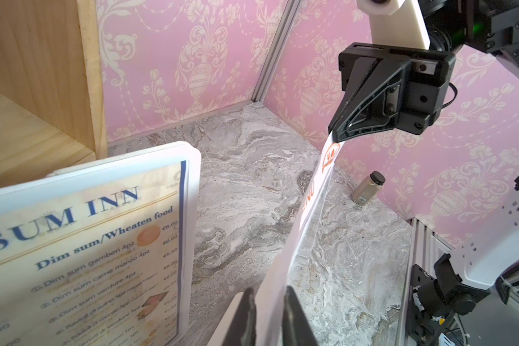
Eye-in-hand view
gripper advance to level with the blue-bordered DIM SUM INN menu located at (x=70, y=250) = 4.3 cm.
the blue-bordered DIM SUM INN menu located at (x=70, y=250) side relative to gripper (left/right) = Left.
